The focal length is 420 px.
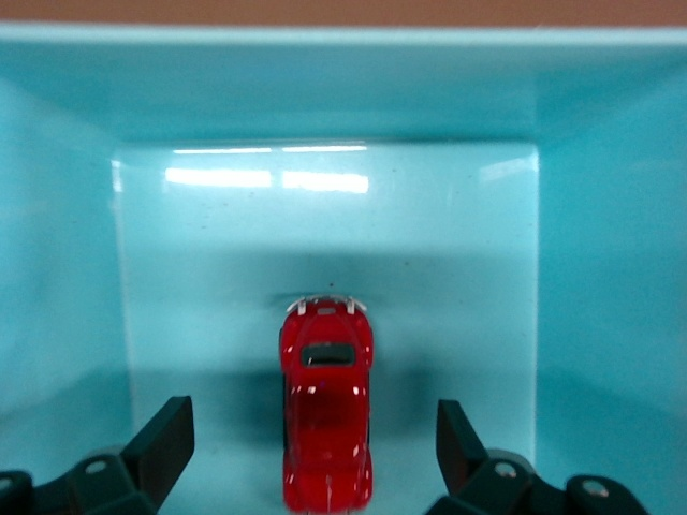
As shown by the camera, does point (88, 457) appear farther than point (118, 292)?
No

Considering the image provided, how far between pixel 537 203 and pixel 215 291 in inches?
7.00

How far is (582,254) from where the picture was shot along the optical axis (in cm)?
19.5

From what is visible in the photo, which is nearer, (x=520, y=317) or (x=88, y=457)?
(x=88, y=457)

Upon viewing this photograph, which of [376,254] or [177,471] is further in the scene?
[376,254]

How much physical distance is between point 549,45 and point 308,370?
0.495 ft

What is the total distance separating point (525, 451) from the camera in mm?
235

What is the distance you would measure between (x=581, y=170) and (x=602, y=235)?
0.03 m

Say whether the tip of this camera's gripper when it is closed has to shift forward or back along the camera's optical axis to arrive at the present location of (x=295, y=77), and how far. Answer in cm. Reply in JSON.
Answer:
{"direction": "back", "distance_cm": 3.0}

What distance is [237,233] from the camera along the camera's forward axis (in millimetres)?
212

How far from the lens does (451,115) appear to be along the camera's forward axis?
178mm

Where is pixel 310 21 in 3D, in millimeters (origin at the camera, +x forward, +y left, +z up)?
(208, 18, 120)

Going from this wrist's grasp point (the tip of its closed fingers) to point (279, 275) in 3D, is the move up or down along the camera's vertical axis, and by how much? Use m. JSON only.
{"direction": "up", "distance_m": 0.051}

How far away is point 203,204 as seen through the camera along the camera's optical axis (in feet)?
0.69

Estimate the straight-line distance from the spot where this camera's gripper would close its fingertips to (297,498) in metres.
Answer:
0.07

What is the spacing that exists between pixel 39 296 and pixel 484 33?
0.18 meters

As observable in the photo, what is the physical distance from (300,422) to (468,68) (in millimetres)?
157

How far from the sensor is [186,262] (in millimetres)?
211

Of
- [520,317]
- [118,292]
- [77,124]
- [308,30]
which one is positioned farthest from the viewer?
[520,317]

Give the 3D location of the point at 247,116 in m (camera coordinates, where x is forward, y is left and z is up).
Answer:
(0.172, 0.041, 0.059)

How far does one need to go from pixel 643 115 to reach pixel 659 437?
0.12m

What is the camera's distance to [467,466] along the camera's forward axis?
0.372 ft

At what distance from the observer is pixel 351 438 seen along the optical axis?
7.46 inches

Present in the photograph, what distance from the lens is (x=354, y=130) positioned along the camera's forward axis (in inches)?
7.74

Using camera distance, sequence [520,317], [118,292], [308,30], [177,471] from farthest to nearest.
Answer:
[520,317] > [118,292] > [177,471] > [308,30]

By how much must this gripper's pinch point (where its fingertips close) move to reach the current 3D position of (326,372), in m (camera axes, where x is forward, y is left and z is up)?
(0.023, -0.002, 0.009)

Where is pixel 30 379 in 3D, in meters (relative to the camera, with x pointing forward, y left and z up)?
(0.149, 0.114, -0.043)
